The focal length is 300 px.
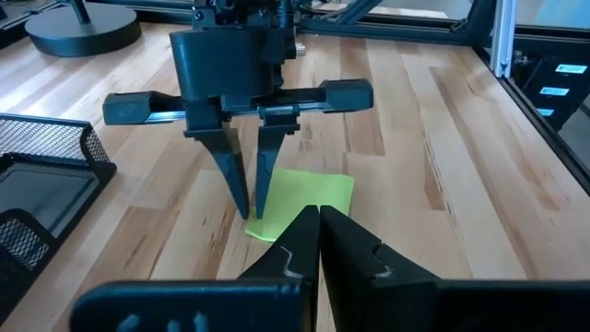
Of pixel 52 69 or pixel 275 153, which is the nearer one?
pixel 275 153

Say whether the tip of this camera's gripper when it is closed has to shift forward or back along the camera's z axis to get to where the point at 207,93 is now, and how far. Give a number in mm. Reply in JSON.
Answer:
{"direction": "forward", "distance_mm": 78}

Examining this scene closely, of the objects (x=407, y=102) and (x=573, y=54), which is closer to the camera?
(x=407, y=102)

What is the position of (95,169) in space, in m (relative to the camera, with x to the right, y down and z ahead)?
(-0.178, 0.000, 0.261)

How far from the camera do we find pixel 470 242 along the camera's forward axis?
9.60 inches

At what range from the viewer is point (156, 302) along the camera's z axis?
1.36 inches

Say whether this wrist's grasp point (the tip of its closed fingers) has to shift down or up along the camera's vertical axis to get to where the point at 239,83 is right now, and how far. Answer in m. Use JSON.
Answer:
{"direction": "up", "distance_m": 0.072}

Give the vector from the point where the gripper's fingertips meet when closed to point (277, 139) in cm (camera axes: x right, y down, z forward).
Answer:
(-2.4, -4.0, 10.6)

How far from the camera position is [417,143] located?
0.332 metres

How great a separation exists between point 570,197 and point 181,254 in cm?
35.6

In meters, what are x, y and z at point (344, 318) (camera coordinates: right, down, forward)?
(0.012, 0.038, 0.076)

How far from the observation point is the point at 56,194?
25.8 centimetres

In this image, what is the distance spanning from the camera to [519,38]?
512 mm

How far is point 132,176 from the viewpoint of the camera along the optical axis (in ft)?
0.920

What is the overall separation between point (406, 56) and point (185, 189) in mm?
410

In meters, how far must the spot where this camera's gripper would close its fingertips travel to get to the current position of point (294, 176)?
0.176

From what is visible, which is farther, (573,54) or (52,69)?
(573,54)

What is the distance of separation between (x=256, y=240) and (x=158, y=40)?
1.412 ft

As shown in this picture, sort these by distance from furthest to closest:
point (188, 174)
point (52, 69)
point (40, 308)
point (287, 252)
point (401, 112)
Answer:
point (52, 69)
point (401, 112)
point (188, 174)
point (40, 308)
point (287, 252)

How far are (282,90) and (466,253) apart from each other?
0.191 metres

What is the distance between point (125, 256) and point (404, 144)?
11.22 inches

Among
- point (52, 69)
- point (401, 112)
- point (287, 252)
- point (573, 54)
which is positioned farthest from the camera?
point (573, 54)

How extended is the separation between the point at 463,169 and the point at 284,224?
19.6cm

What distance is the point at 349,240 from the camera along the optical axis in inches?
3.01

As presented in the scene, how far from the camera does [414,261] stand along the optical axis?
0.230 m

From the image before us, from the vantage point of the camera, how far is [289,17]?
0.198m

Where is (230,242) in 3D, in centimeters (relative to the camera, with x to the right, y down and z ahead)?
(-5.3, 5.8, 23.6)
